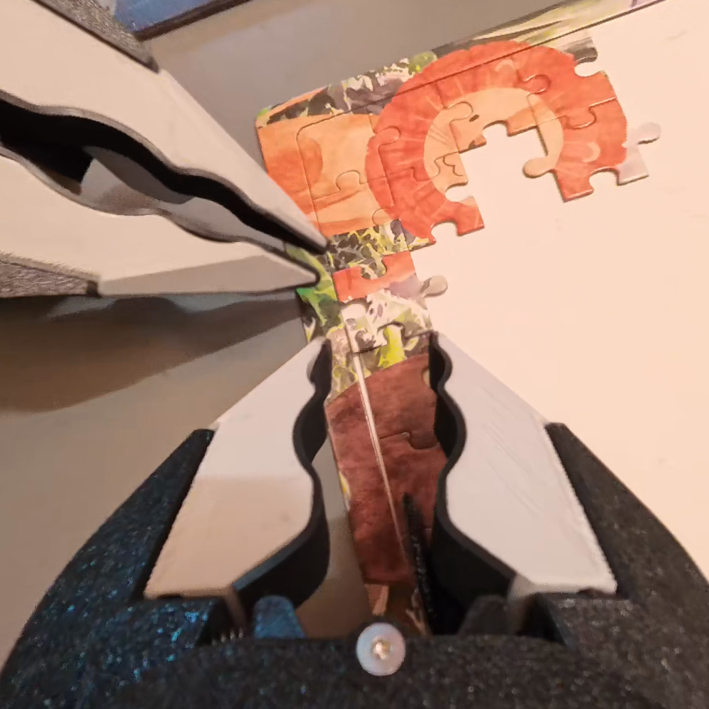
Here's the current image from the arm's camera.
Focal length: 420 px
<question>Find the distance between the point at <693, 16> and the point at <548, 704>. [centimetres] Don't use digits.</question>
<answer>twenty-four centimetres</answer>
<question>which one closer to camera, the point at <222, 472> or the point at <613, 18>?</question>
<answer>the point at <222, 472></answer>
<question>For the log: distance between the point at <605, 372> and the point at <146, 532> (centimetres)? Don't use digits.</question>
<answer>fourteen centimetres</answer>
